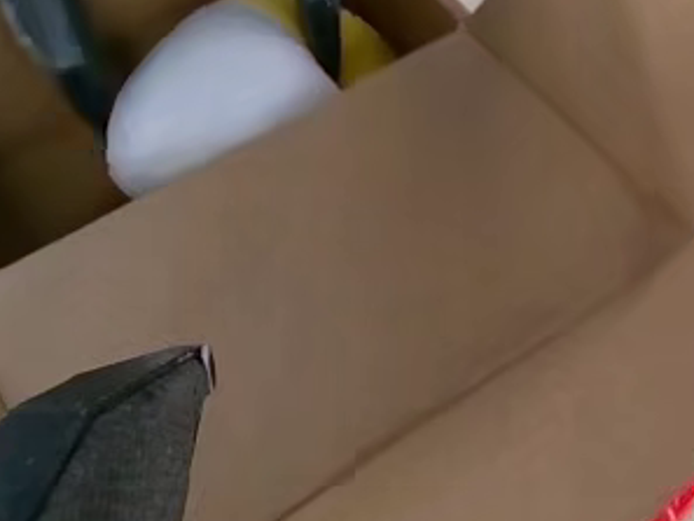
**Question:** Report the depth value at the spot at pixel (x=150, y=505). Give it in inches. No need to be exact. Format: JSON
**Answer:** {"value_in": 3}

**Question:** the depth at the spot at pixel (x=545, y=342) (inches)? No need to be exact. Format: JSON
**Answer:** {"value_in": 9}

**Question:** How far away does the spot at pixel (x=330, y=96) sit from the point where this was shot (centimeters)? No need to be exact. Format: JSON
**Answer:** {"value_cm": 26}

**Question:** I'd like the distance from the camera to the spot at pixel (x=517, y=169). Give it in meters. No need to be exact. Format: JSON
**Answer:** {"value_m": 0.26}

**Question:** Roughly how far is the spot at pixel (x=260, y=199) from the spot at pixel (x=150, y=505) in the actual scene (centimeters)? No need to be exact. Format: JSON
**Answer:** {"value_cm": 16}

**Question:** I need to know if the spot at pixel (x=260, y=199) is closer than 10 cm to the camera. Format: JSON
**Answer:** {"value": false}

